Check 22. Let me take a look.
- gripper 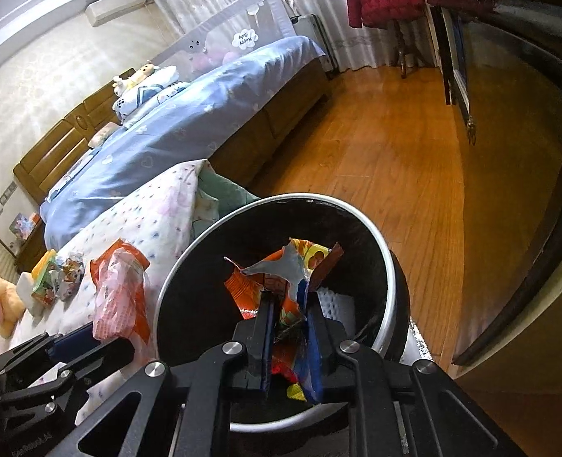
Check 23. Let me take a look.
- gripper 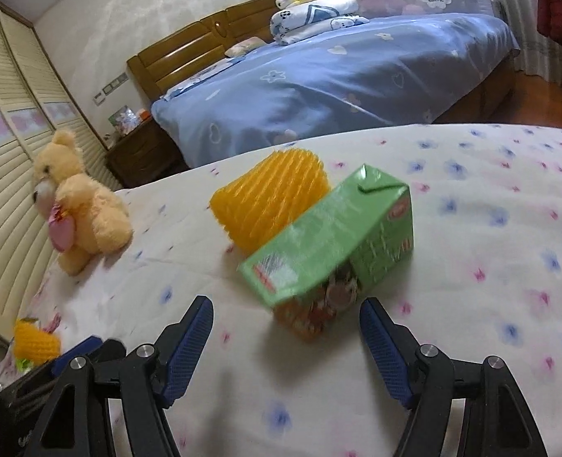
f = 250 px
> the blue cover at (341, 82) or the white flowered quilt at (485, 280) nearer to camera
the white flowered quilt
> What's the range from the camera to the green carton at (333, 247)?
The depth is 0.4 feet.
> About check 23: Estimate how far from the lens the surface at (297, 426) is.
It's 0.3 feet away.
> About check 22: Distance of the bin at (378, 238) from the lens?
0.5 feet or so.
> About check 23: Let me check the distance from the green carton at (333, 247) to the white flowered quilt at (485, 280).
They're about 0.3 feet apart.
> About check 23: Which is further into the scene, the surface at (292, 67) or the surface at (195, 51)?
The surface at (195, 51) is the farther one.
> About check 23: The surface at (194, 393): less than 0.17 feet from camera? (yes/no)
No.
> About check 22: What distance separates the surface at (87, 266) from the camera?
The surface at (87, 266) sits about 1.0 feet away.
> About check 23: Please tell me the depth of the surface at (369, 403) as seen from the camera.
Close to 0.3 feet.
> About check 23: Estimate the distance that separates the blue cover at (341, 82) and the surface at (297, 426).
It's about 1.5 feet.
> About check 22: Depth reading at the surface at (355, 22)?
4.6 feet from the camera.
